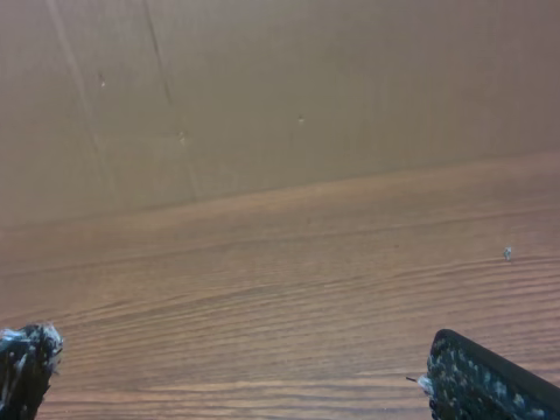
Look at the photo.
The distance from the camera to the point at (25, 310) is 432 mm.
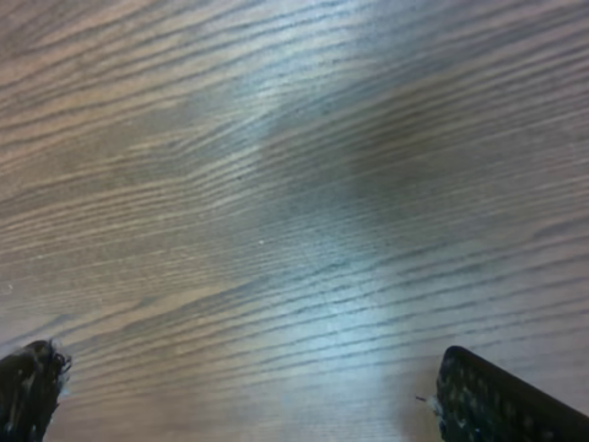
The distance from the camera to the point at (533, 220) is 203 mm.
